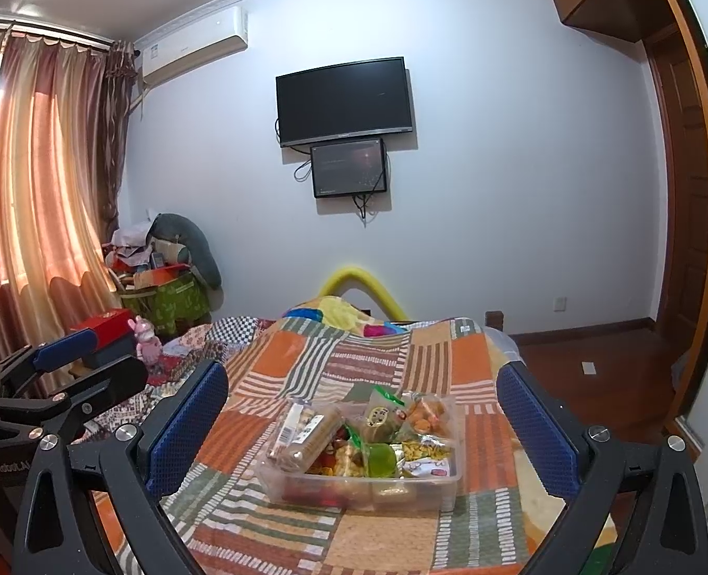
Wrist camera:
Input: Camera distance of the green jelly cup at (381, 459)?
Output: 0.34 m
Input: Camera distance of the spot at pixel (189, 99)?
Output: 1.67 m
Input: Camera distance of the long biscuit pack at (313, 433)?
Output: 0.38 m
Input: Camera distance of the bed at (349, 535)?
Output: 0.30 m
